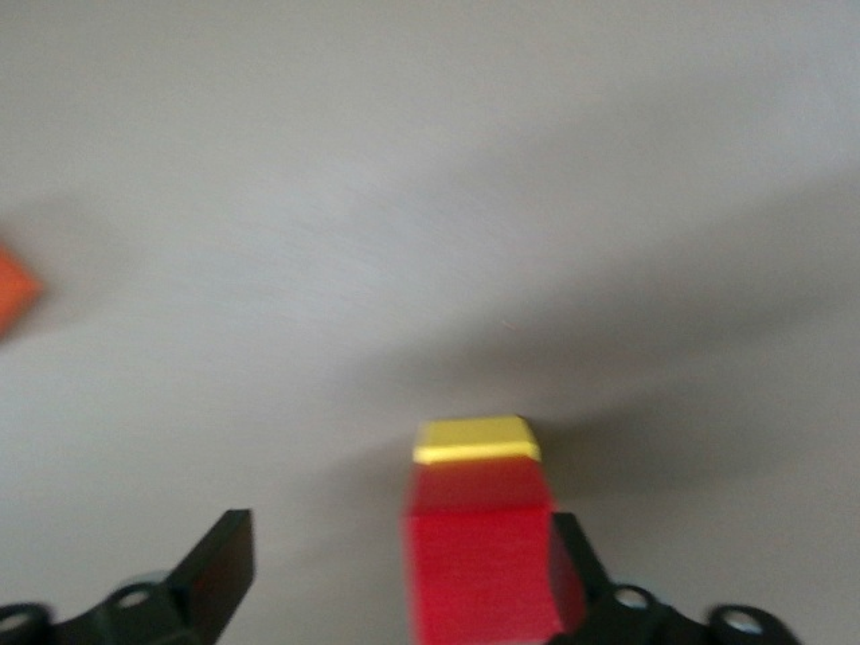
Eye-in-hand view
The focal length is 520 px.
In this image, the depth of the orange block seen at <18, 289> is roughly 25.4 cm.
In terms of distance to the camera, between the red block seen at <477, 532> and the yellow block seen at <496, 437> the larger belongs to the yellow block.
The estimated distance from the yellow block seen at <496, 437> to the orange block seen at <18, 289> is 24.3 cm.
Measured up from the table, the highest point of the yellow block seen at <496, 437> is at 3.6 cm.
